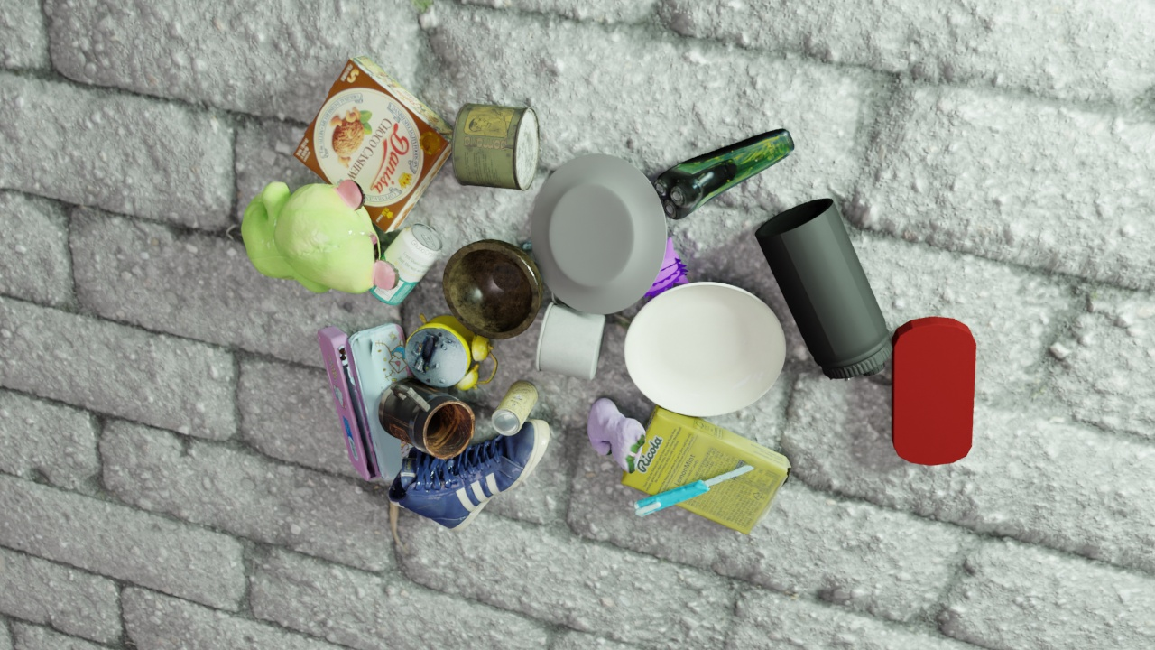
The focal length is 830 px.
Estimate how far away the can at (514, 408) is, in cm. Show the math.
Opposite edges: (531, 383), (498, 434)
Physical size ≈ 7.5 cm
Size in pixels = √((531 - 498)² + (434 - 383)²) = 61 px
Distance = focal length · physical size / size in pixels = 830 · 7.5 / 61 = 102.0 cm
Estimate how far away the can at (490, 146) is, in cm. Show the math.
Opposite edges: (452, 145), (539, 145)
Physical size ≈ 9.5 cm
Size in pixels = 539 - 452 = 87 px
Distance = focal length · physical size / size in pixels = 830 · 9.5 / 87 = 90.6 cm
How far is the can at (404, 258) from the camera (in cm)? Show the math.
Opposite edges: (431, 227), (377, 298)
Physical size ≈ 10.9 cm
Size in pixels = √((431 - 377)² + (298 - 227)²) = 89 px
Distance = focal length · physical size / size in pixels = 830 · 10.9 / 89 = 101.7 cm
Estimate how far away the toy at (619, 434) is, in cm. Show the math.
Opposite edges: (588, 414), (638, 452)
Physical size ≈ 7.8 cm
Size in pixels = √((638 - 588)² + (452 - 414)²) = 63 px
Distance = focal length · physical size / size in pixels = 830 · 7.8 / 63 = 102.8 cm
